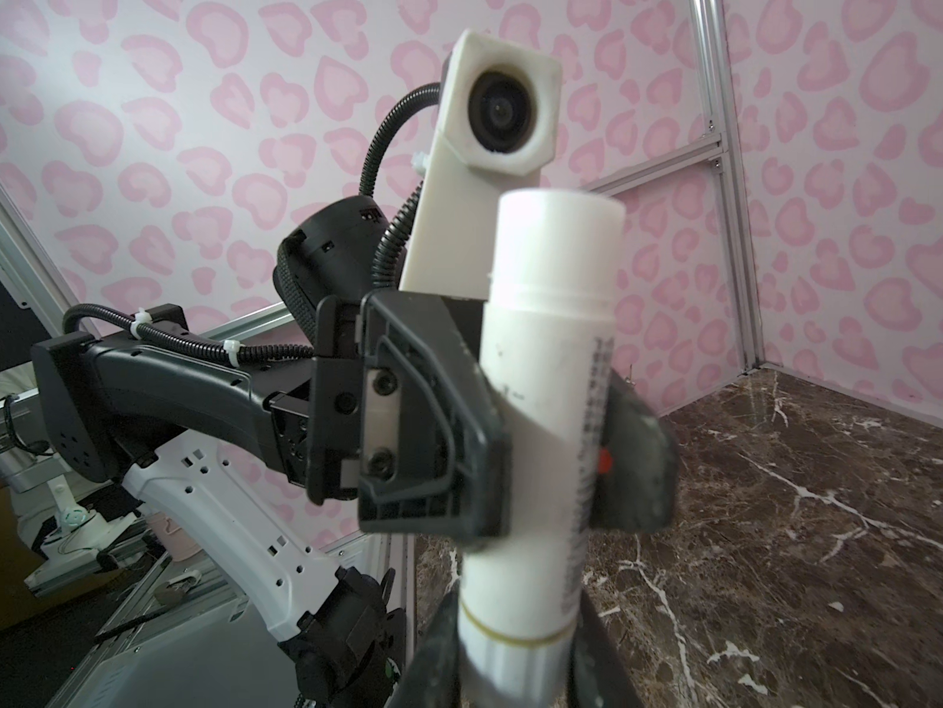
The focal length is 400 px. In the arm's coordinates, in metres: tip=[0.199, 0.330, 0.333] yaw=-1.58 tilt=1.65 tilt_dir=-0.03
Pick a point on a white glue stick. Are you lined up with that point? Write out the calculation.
White glue stick: pixel (547, 315)
Going straight down, the gripper lands at: (506, 581)
Offset right in the image ≈ 0.027 m
Offset up in the image ≈ -0.005 m, after correcting for the viewing angle (in raw pixels, the point is above the landing spot)
Image right, in the arm's axes = (cos(yaw), sin(yaw)) = (cos(-1.58), sin(-1.58)) = (-0.009, -1.000)
Image up, in the arm's axes = (-sin(yaw), cos(yaw)) = (1.000, -0.009)
Move = offset right × image right + offset up × image up = 0.027 × (-0.009, -1.000) + (-0.005) × (1.000, -0.009) = (-0.005, -0.027) m
Target = tip + move = (0.199, 0.330) + (-0.005, -0.027) = (0.194, 0.303) m
Length of the move = √((-0.005)² + (-0.027)²) = 0.027 m
Lined up (within 0.02 m)? 0.027 ≥ 0.02, so no
